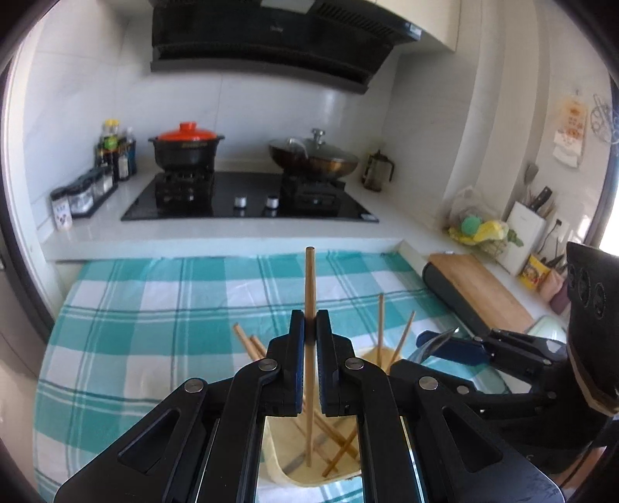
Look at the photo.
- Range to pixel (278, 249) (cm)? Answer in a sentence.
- The camera sees pixel (278, 249) at a depth of 55.7 cm.
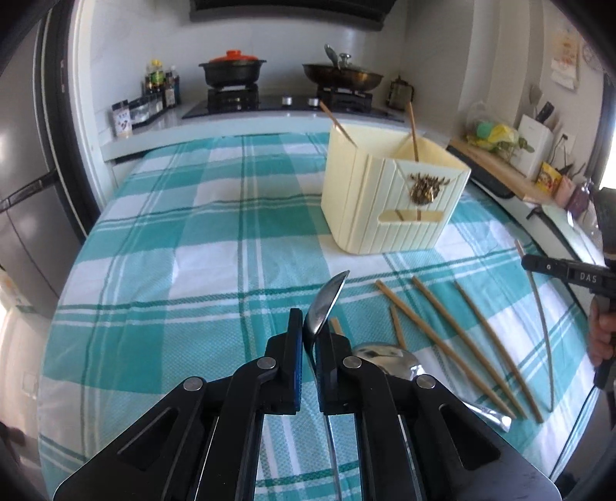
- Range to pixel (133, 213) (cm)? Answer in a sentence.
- The camera sees pixel (133, 213) at a depth of 31.2 cm.
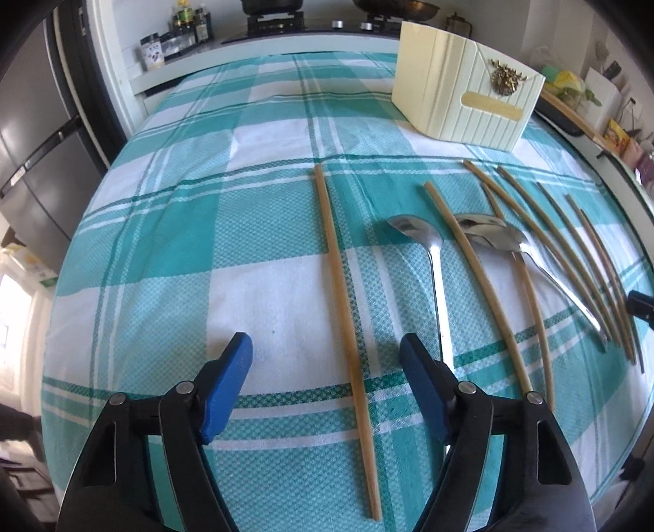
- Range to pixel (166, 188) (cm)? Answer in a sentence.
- The camera sees pixel (166, 188) at a depth of 18.5 cm.
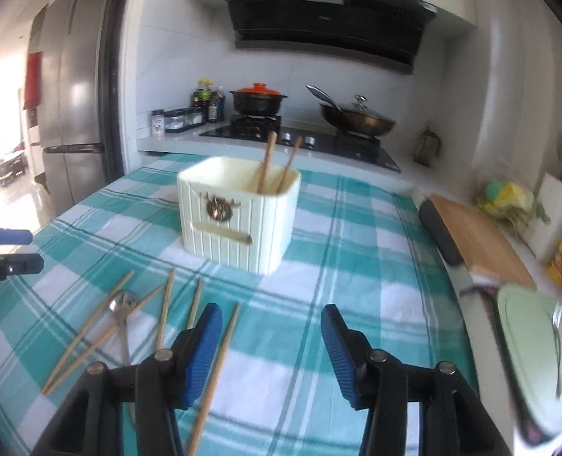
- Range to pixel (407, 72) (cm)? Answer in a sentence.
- The camera sees pixel (407, 72) at a depth of 85.9 cm.
